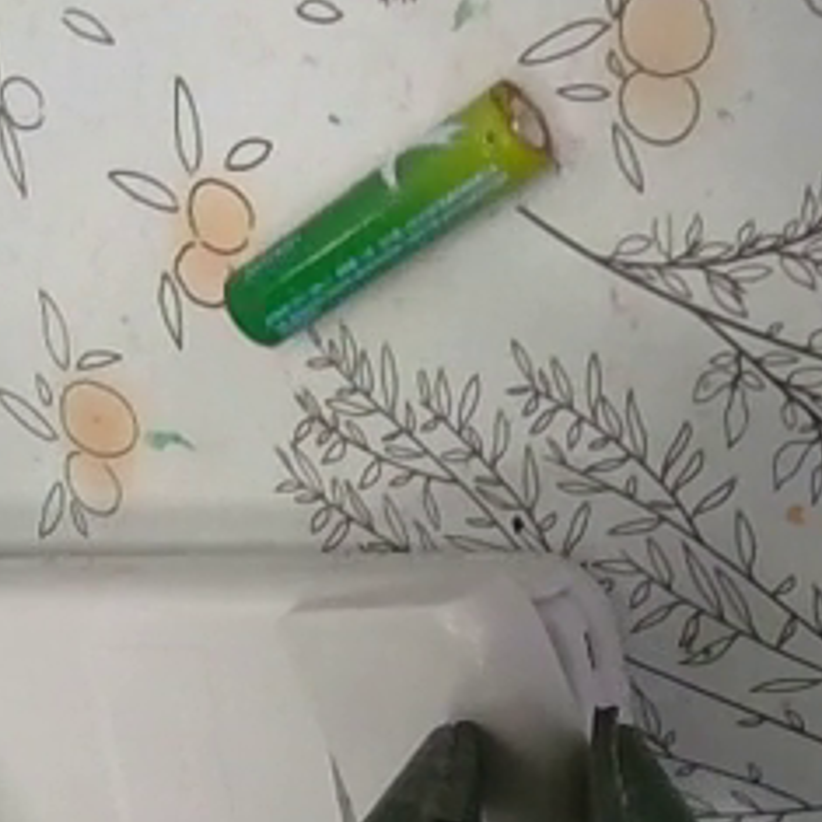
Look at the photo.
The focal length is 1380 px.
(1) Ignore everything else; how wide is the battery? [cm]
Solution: 1.0
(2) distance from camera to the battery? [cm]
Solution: 14.8
